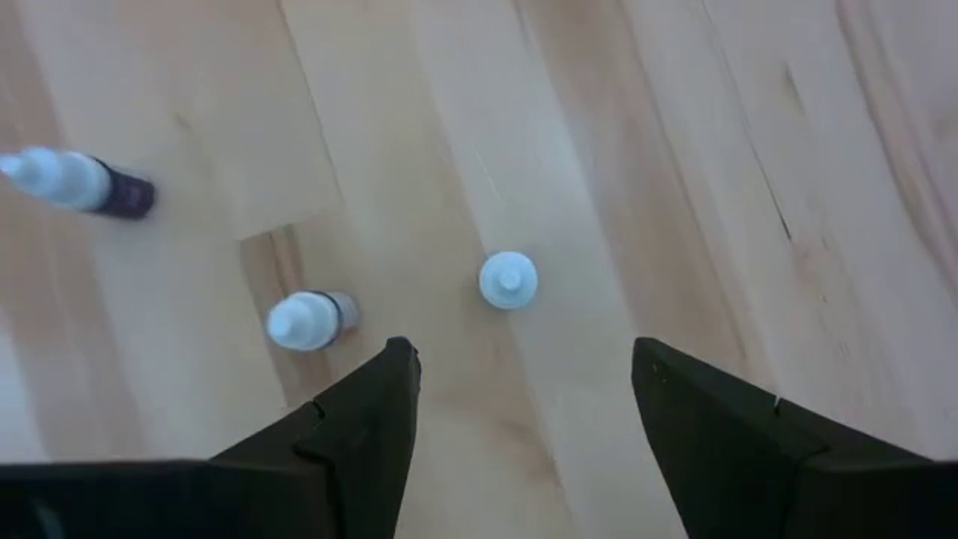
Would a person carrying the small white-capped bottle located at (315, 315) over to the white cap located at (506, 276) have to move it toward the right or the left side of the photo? right
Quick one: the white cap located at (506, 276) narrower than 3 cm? Yes.
